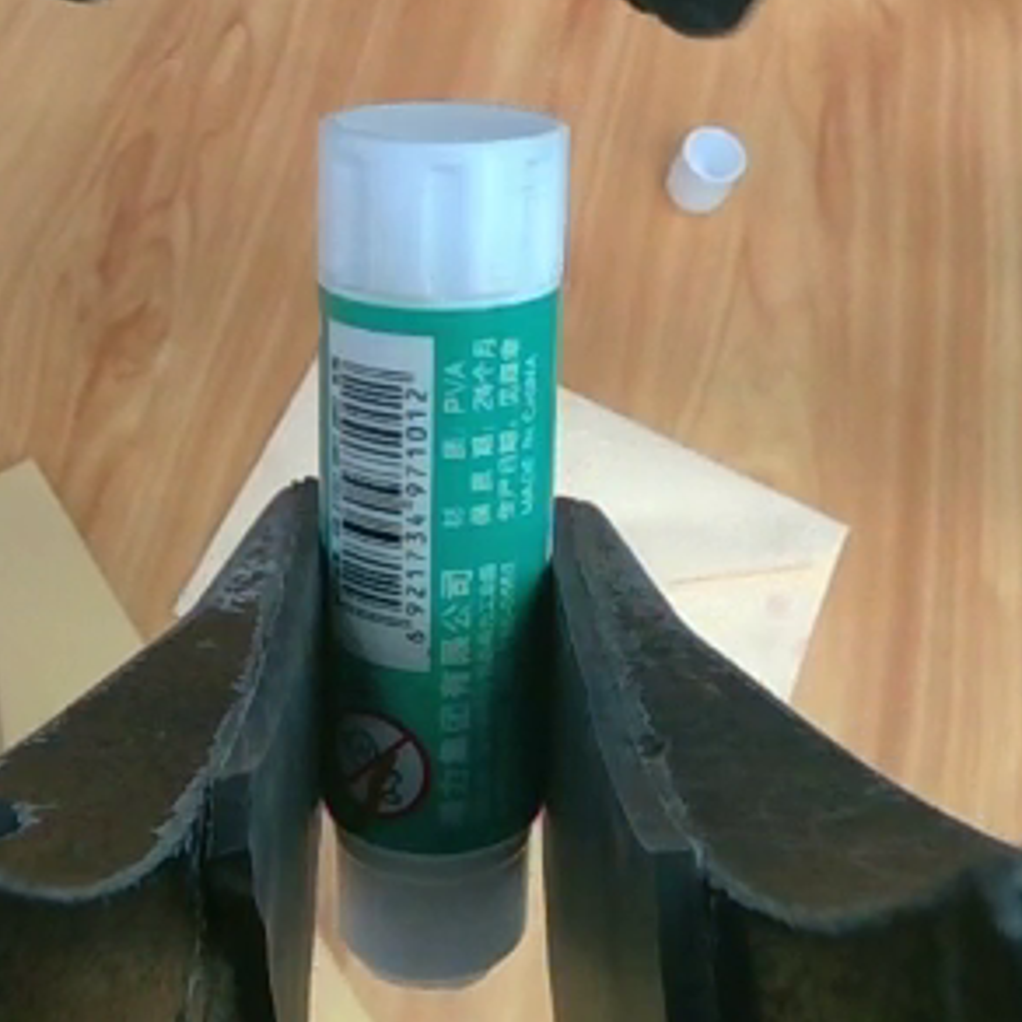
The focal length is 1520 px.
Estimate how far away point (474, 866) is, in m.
0.13
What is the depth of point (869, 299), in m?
0.49
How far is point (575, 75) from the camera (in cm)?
50.5
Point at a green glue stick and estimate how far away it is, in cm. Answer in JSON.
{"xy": [435, 169], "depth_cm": 10.8}
